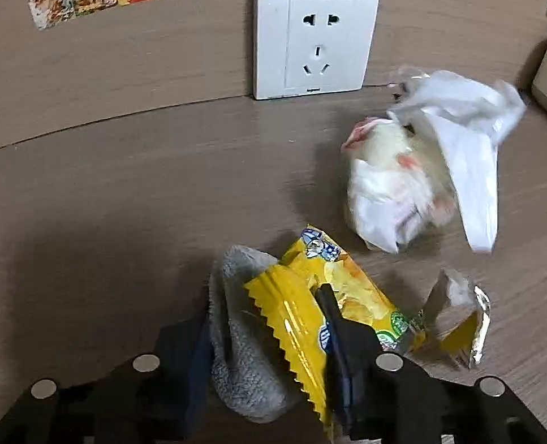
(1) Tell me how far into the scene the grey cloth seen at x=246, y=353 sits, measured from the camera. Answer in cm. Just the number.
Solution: 9.4
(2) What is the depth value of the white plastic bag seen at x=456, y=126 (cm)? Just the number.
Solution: 13.3
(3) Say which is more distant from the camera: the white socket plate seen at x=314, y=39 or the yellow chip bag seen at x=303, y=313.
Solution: white socket plate
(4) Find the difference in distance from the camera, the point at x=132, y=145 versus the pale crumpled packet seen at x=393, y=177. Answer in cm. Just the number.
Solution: 6.6
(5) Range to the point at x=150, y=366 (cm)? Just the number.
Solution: 7.6
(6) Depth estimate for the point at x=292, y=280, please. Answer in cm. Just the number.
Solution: 9.0
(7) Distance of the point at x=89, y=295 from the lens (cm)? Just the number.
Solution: 13.7
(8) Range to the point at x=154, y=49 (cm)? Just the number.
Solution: 19.4
